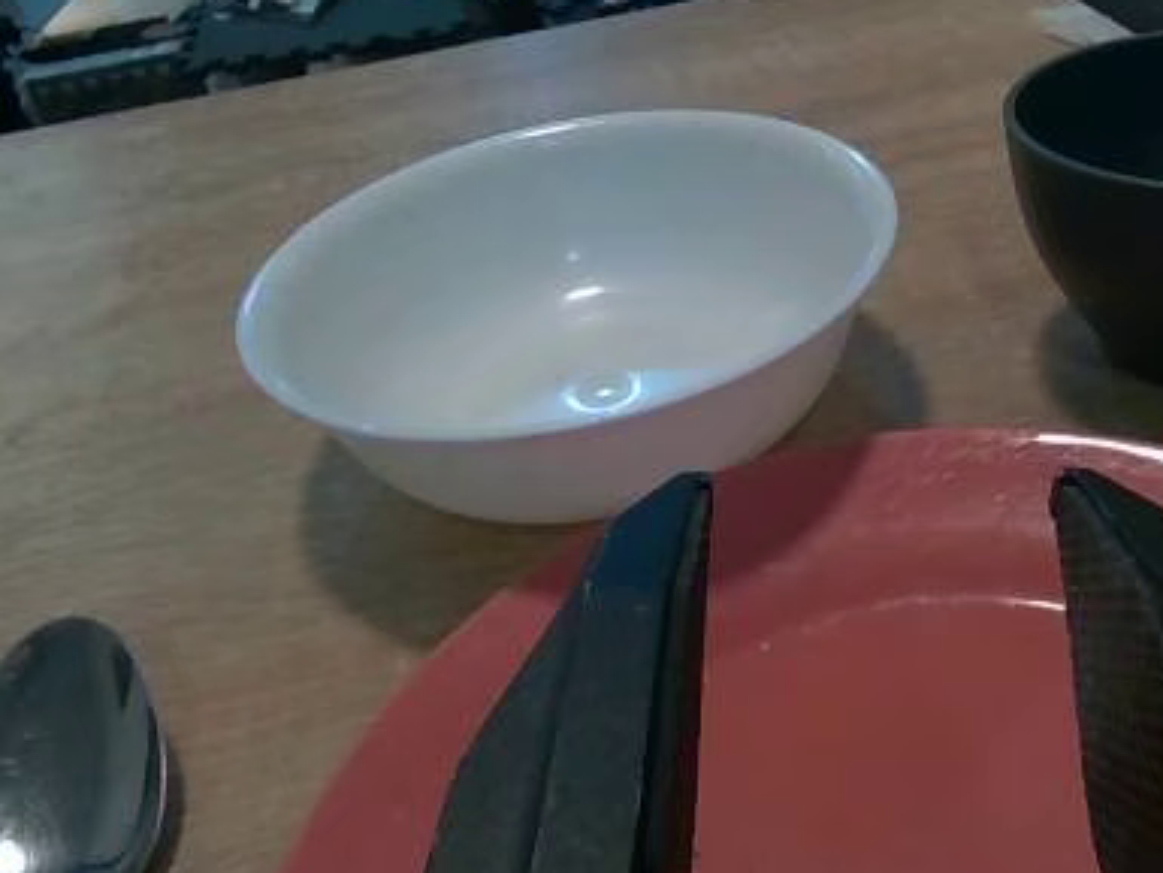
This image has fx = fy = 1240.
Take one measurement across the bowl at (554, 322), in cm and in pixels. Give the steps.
Real size: about 13.6 cm
Endpoints: (292, 410), (894, 210)
Apparent size = sqrt((894 - 292)^2 + (410 - 210)^2) = 634 px
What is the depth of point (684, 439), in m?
0.249
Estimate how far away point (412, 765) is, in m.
0.216
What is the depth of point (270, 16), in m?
1.544
